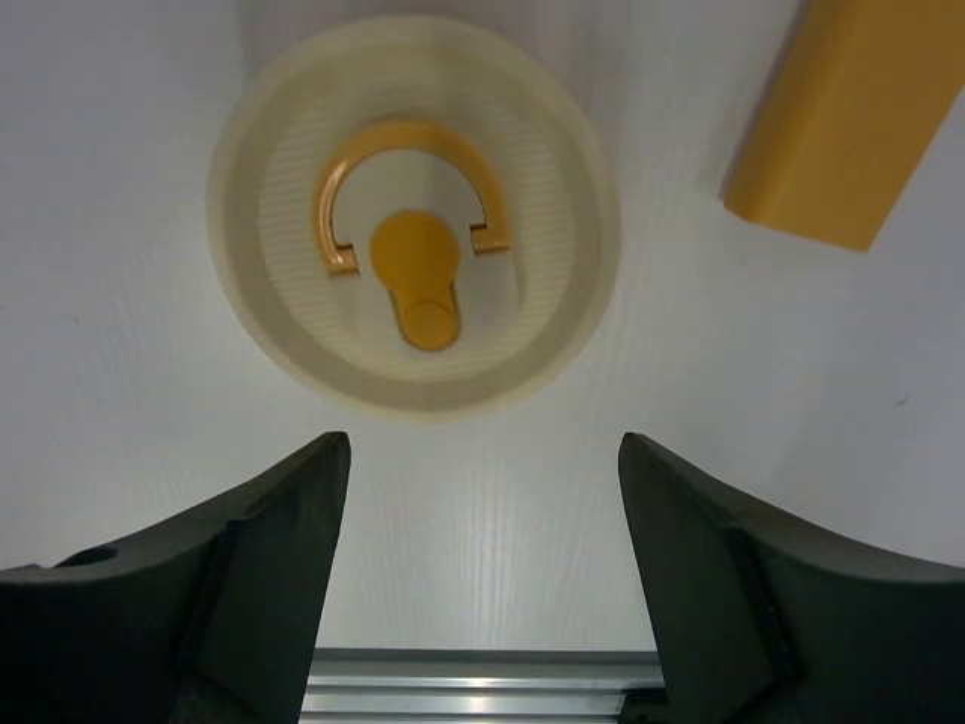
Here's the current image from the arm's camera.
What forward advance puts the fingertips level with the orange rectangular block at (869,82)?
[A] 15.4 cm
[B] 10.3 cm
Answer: B
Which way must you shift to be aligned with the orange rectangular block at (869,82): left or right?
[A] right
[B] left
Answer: A
